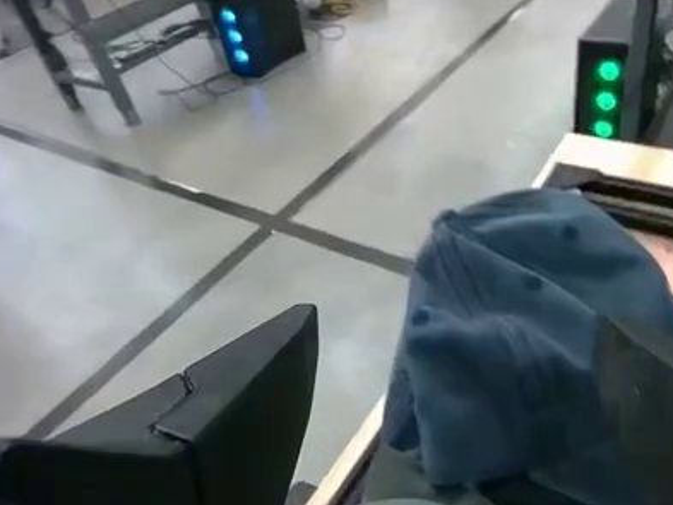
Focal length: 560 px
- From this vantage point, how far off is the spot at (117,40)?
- 3.58 metres
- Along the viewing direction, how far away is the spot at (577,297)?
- 0.27 metres
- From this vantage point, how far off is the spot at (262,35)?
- 3.56 metres
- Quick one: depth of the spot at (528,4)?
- 3.71 metres
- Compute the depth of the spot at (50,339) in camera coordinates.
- 2.09 metres
